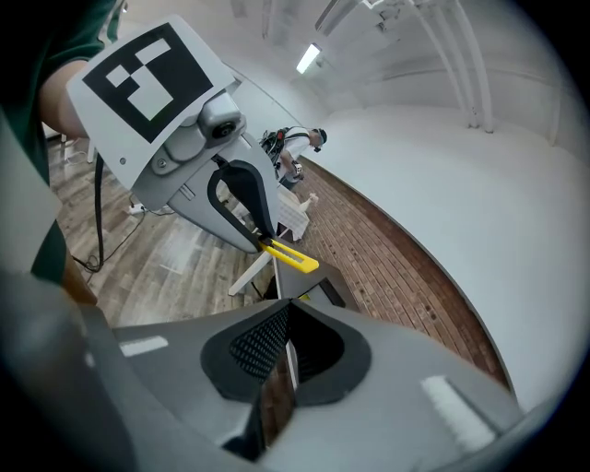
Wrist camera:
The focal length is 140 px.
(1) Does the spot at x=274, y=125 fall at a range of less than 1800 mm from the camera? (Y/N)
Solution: N
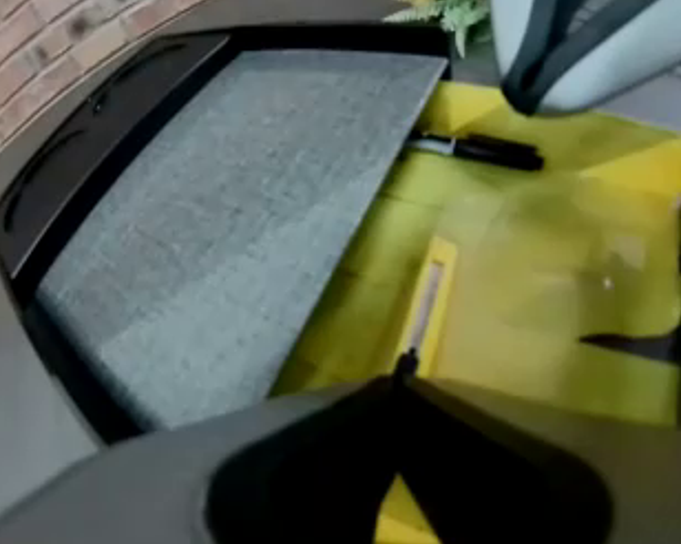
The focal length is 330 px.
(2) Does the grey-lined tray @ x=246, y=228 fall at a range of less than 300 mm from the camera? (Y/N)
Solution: Y
